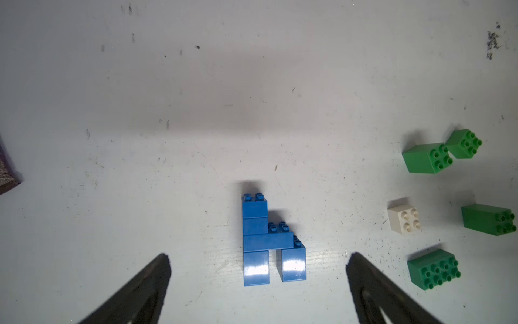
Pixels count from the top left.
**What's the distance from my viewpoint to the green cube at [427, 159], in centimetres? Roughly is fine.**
25 cm from the camera.

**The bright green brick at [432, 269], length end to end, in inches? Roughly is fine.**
My estimate is 3 in.

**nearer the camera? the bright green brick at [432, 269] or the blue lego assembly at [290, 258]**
It's the blue lego assembly.

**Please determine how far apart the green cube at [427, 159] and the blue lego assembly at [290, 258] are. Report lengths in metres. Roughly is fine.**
Approximately 0.23 m.

